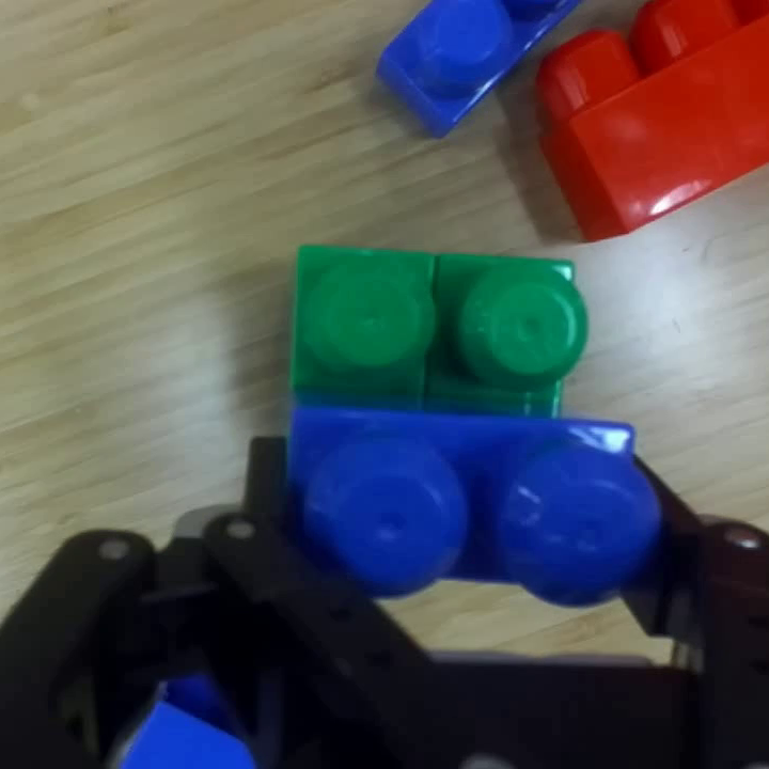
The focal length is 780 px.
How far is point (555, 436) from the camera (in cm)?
14.7
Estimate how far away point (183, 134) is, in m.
0.26
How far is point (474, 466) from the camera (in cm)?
14.7
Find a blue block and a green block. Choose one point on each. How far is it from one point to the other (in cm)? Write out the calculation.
Blue block: at (382, 518), depth ≈ 13.1 cm
Green block: at (367, 320), depth ≈ 16.4 cm
Offset in the image plane ≈ 3.6 cm
Depth offset = 16.4 - 13.1 = 3.3 cm
Distance = √(offset in the image plane² + depth offset²) = √(3.6² + 3.3²) = 4.9 cm
